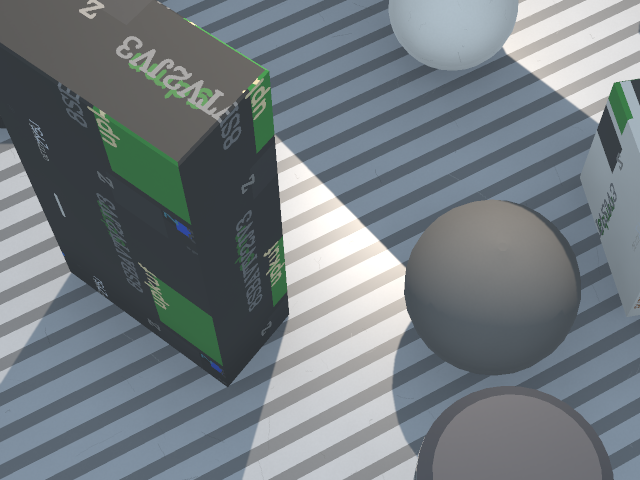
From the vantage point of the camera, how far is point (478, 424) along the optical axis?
0.321 meters

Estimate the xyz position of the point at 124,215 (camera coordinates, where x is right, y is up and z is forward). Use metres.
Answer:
(-0.063, 0.008, 0.383)

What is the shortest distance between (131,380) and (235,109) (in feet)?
0.579

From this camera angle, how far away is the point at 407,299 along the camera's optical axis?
445mm

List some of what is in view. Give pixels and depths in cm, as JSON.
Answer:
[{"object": "box", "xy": [152, 168], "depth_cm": 33.3}]

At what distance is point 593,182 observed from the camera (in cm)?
49.3

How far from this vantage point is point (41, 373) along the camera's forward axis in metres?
0.472

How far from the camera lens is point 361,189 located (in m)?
0.510

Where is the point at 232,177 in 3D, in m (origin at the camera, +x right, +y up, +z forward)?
(-0.026, 0.019, 0.354)

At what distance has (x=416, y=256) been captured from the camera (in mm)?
441

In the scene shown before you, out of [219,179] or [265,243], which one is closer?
[219,179]

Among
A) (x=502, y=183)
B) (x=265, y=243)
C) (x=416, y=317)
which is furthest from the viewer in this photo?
(x=502, y=183)

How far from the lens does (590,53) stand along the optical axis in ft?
1.778

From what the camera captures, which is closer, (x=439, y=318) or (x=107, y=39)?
(x=107, y=39)

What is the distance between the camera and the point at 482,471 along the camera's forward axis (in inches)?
12.38

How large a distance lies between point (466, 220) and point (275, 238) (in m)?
0.071

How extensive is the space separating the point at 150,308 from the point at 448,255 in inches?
4.57

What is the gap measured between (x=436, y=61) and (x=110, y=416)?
20.4cm
